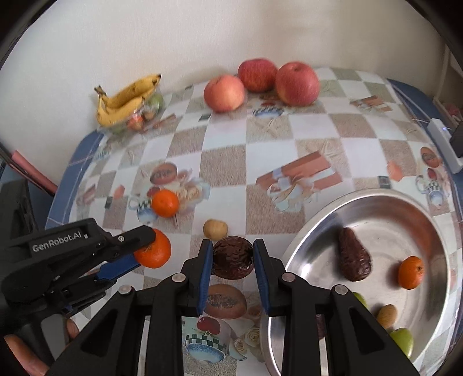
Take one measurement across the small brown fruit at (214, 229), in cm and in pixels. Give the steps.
Real size ≈ 2.7 cm
Endpoints: (203, 228), (227, 232)
Apparent size = √((227 − 203)² + (232 − 228)²) = 24 px
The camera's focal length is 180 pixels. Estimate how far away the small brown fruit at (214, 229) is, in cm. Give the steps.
Depth = focal length × real size ÷ apparent size = 180 × 2.7 ÷ 24 = 20.3 cm
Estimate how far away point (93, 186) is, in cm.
33.3
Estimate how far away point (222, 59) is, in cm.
33.4
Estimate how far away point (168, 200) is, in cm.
21.7
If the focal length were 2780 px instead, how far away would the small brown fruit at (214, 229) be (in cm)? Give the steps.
Depth = focal length × real size ÷ apparent size = 2780 × 2.7 ÷ 24 = 312.8 cm
